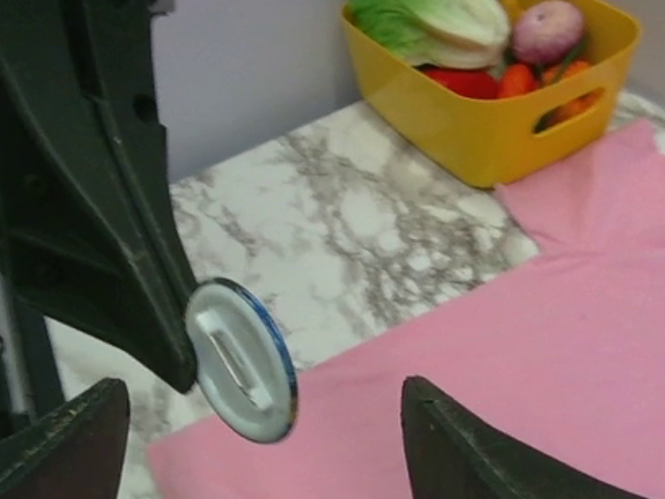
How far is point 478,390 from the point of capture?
1.687 feet

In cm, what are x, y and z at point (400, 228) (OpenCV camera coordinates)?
(6.9, -2.1, 66.9)

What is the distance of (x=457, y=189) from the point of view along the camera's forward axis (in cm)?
69.9

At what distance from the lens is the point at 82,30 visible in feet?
0.59

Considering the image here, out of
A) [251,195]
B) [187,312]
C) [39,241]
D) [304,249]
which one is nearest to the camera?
[187,312]

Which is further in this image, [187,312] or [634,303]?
[634,303]

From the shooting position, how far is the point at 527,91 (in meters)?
0.70

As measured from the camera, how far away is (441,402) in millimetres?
121

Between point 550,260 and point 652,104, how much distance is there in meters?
0.28

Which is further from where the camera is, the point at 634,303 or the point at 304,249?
the point at 304,249

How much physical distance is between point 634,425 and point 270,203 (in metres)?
0.43

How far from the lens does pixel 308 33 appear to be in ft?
2.65

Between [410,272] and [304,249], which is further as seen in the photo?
[304,249]

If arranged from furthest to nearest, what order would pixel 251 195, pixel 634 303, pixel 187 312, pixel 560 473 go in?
pixel 251 195, pixel 634 303, pixel 187 312, pixel 560 473

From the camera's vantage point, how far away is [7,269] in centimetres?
20.1

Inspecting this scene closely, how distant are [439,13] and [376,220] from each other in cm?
22.8

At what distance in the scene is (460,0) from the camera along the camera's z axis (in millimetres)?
707

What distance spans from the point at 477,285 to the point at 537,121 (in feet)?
0.61

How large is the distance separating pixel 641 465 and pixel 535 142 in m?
0.33

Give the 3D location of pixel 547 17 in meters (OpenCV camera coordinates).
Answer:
(0.222, -0.241, 0.703)

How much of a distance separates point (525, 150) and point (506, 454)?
23.43 inches

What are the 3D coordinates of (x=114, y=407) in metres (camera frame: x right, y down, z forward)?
(-0.045, 0.033, 0.128)

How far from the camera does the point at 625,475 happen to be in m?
0.45
